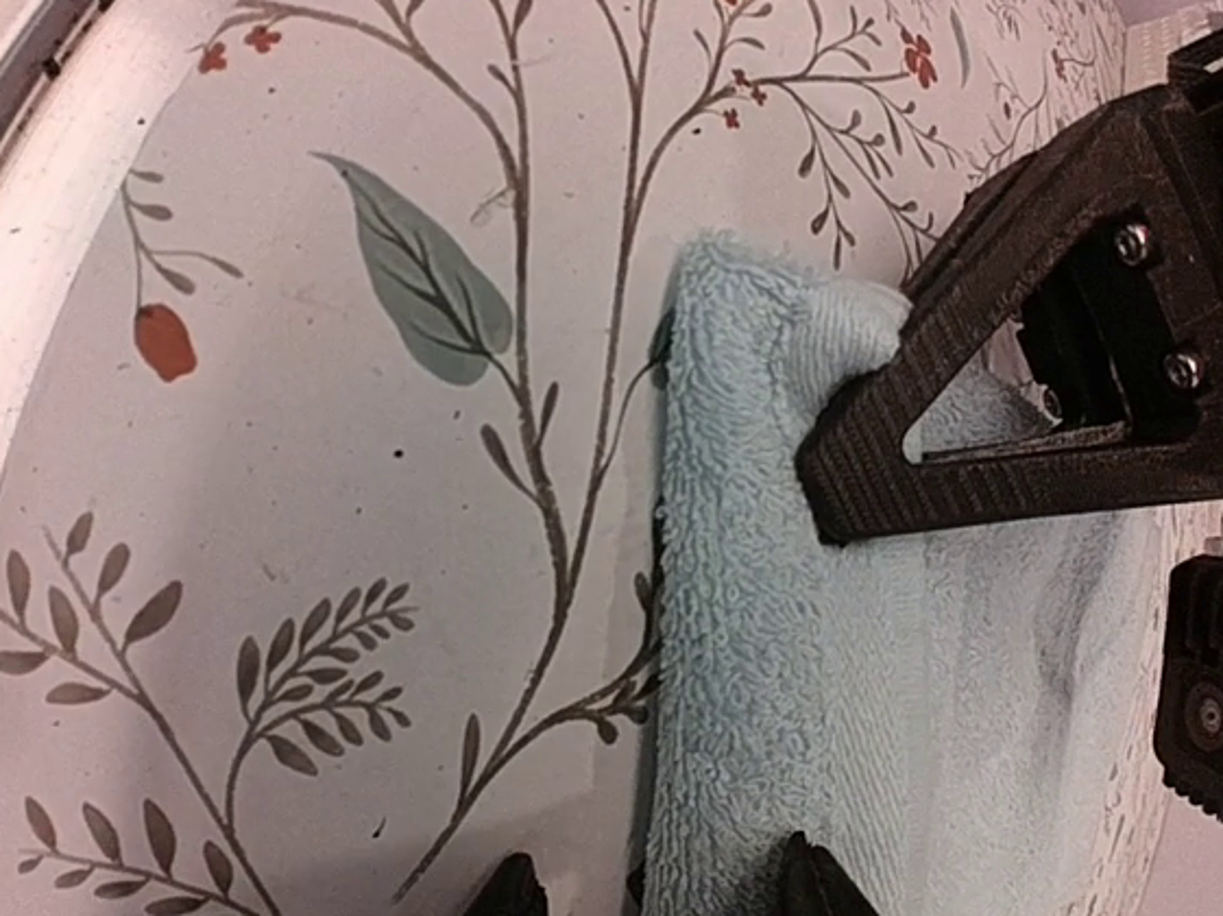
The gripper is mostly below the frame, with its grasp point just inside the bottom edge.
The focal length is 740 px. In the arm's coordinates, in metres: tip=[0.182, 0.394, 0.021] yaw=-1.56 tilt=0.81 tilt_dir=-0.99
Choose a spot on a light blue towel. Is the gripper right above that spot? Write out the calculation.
Light blue towel: at (905, 698)
Where the gripper would land: (602, 847)
Offset right in the picture ≈ 0.058 m
Offset up in the picture ≈ 0.013 m
Picture right, in the arm's axes = (cos(yaw), sin(yaw)) = (cos(-1.56), sin(-1.56)) = (0.011, -1.000)
Picture up, in the arm's axes = (-sin(yaw), cos(yaw)) = (1.000, 0.011)
Move = offset right × picture right + offset up × picture up = 0.058 × (0.011, -1.000) + 0.013 × (1.000, 0.011) = (0.014, -0.058) m
Target = tip + move = (0.182, 0.394) + (0.014, -0.058) = (0.196, 0.336) m
Length of the move = √(0.014² + (-0.058)²) = 0.060 m
Lined up (within 0.02 m)? 0.060 ≥ 0.02, so no
